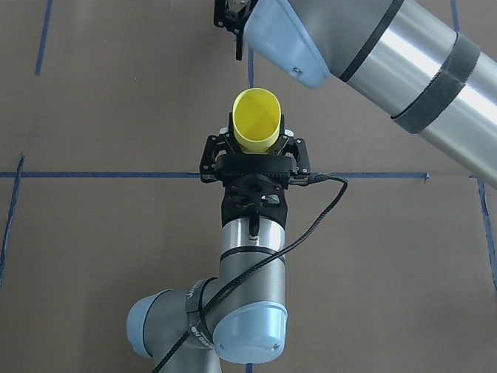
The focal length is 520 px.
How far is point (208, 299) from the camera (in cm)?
55.6
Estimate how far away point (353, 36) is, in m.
0.368
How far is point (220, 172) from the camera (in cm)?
55.4
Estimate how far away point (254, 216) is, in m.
0.570
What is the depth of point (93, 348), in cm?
79.3
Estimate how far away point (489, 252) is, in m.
0.852
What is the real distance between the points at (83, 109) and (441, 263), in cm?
68.3
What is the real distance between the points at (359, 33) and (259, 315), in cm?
28.4
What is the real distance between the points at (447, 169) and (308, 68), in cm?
59.5
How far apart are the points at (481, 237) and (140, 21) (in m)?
0.755
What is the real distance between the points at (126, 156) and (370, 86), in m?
0.609
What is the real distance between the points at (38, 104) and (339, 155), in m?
0.551
